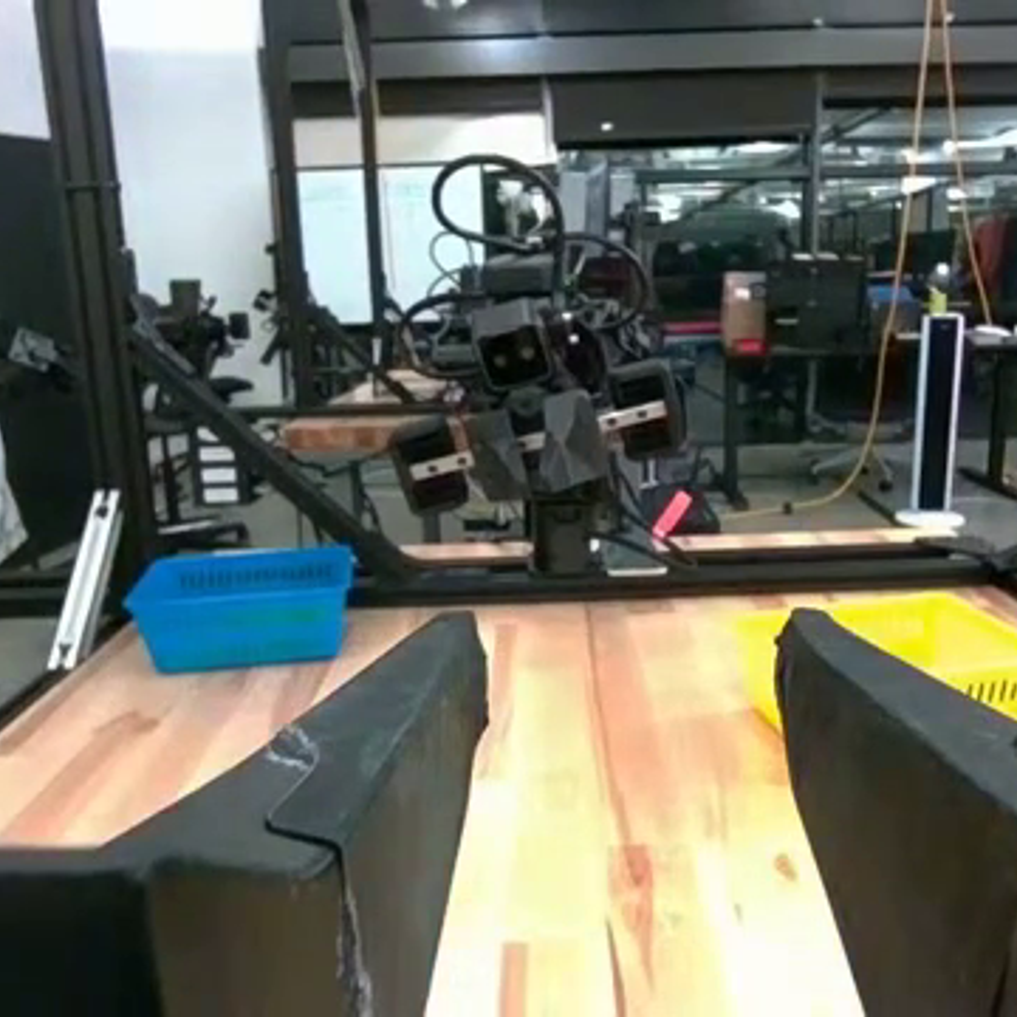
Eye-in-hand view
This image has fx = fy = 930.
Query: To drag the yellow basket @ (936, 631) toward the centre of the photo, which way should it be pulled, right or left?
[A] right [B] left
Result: B
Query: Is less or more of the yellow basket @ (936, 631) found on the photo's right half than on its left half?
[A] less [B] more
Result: B
